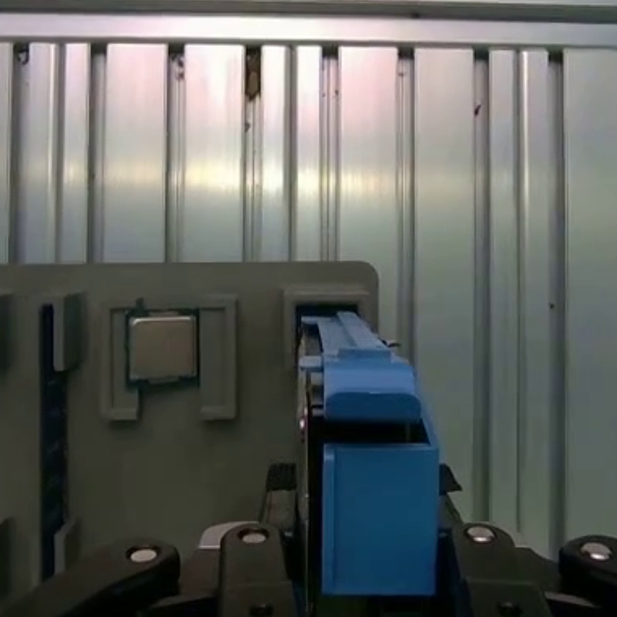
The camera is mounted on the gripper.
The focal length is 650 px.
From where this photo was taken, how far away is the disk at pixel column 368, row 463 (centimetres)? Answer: 11.3 cm
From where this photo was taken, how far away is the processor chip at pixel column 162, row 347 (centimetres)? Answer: 31.0 cm
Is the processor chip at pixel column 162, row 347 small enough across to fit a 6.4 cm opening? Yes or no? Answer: yes
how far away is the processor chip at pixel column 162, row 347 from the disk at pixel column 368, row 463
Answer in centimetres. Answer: 21.4 cm
